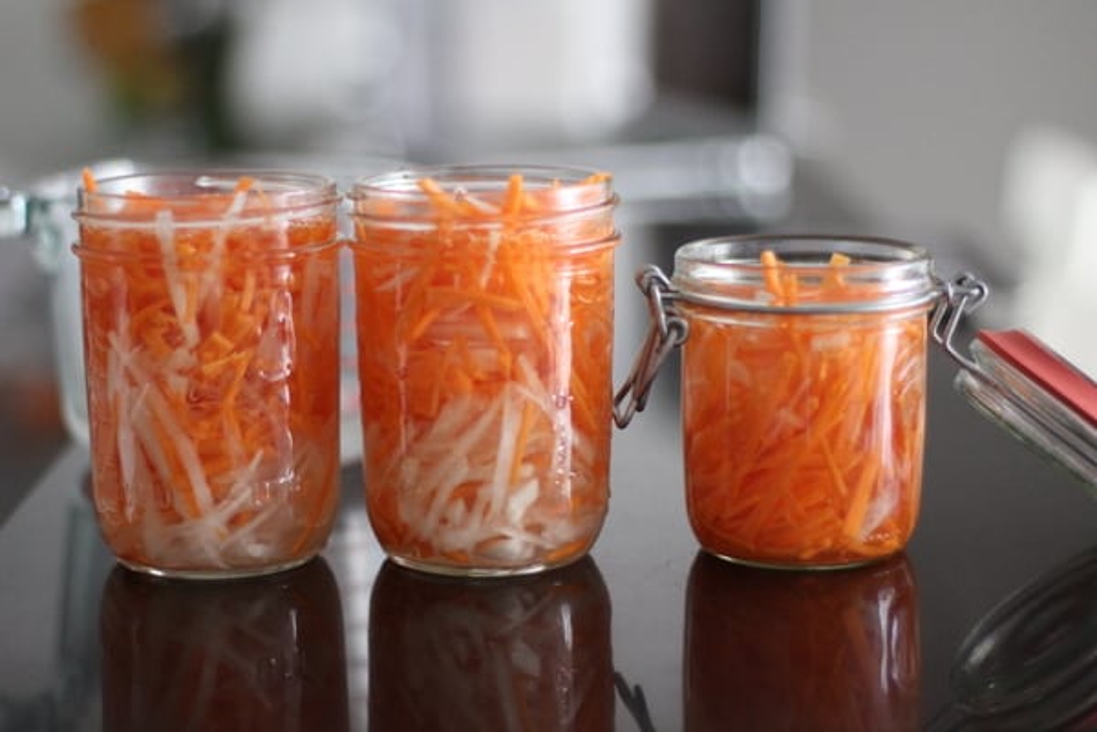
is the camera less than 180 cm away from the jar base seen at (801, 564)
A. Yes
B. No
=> A.
